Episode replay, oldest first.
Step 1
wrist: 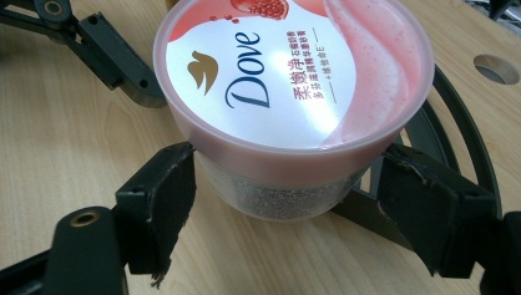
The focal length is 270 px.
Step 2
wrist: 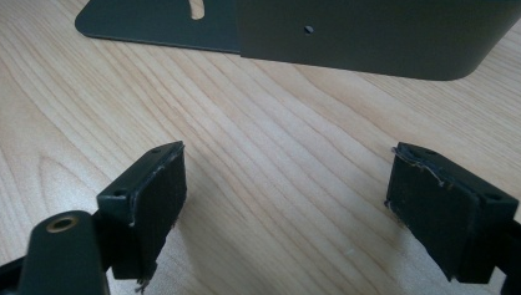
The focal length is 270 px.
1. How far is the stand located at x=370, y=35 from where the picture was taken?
approximately 11.7 centimeters
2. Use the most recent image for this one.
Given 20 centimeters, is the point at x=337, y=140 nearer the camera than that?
yes
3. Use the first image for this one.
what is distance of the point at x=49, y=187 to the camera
approximately 19.1 centimeters
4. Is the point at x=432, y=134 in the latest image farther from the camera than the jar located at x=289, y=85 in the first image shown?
yes
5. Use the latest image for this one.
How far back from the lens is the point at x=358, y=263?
approximately 9.2 centimeters
